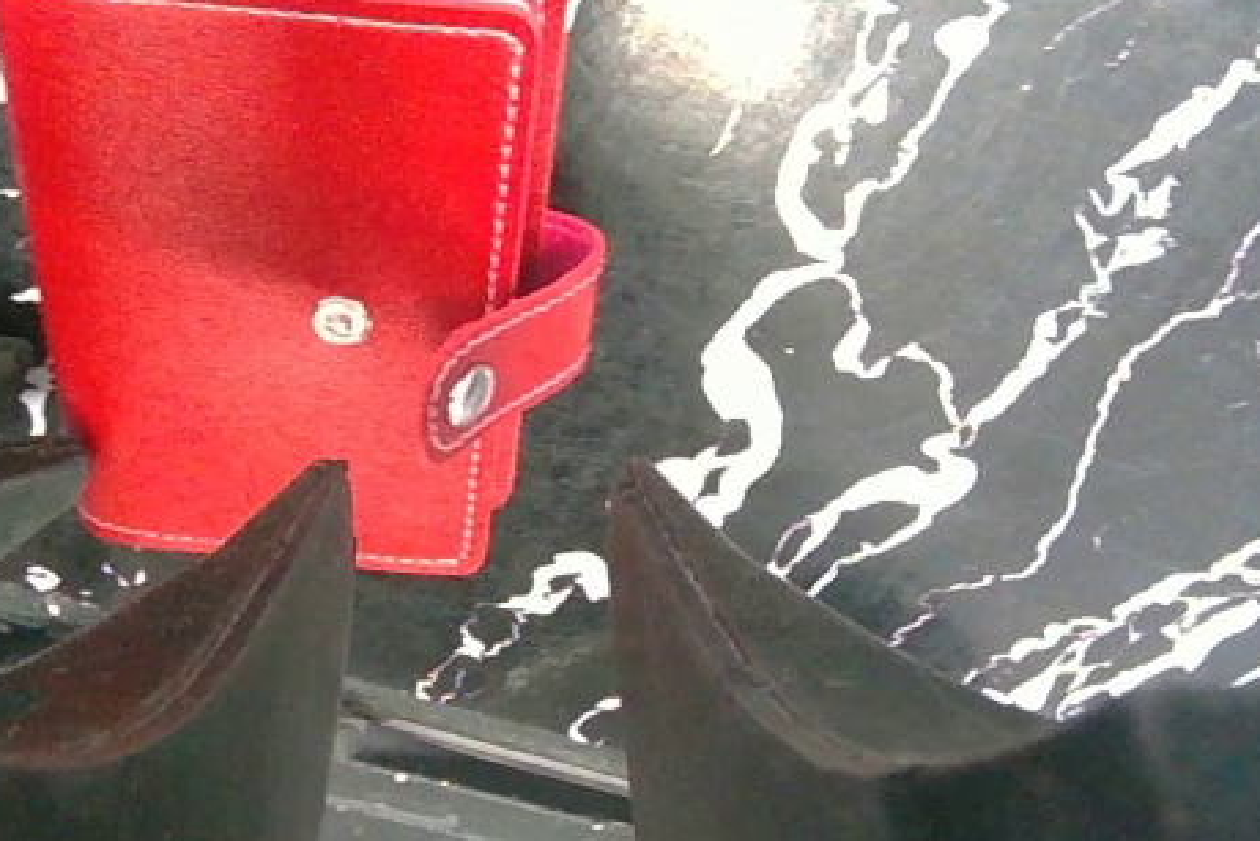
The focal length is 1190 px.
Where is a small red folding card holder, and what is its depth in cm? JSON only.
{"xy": [283, 97], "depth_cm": 15.9}
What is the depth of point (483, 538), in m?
0.207
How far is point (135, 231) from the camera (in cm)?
17.3
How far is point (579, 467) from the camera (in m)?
0.226
